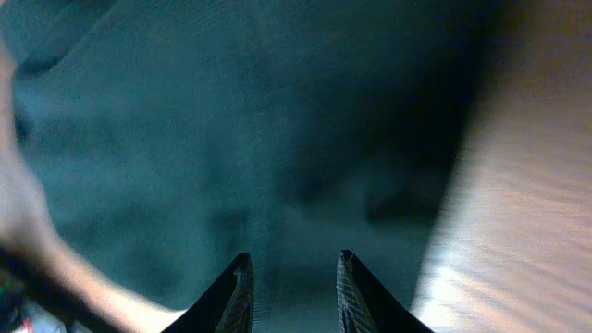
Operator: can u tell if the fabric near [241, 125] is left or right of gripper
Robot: To grasp the fabric near [241, 125], the jaws have to slide left.
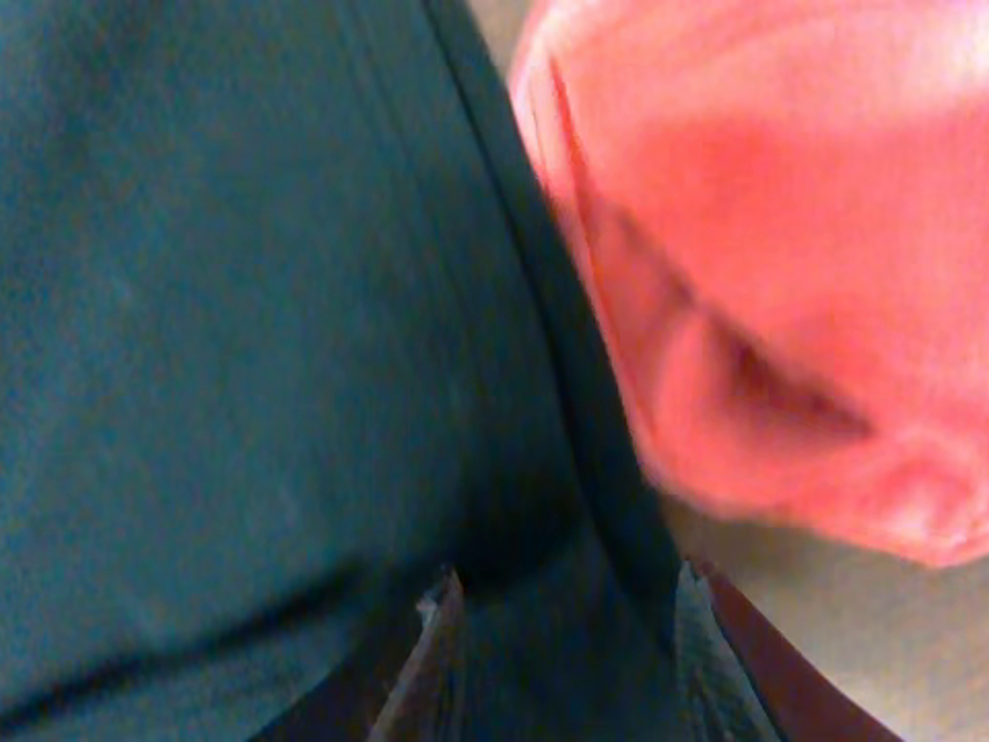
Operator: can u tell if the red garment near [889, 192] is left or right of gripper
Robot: To grasp the red garment near [889, 192], the jaws have to slide right.
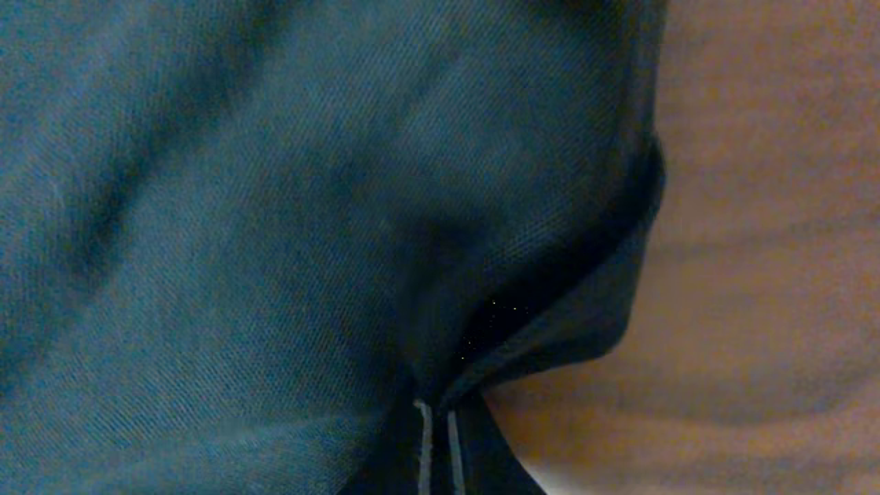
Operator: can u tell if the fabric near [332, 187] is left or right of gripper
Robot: To grasp the fabric near [332, 187], the jaws have to slide left.
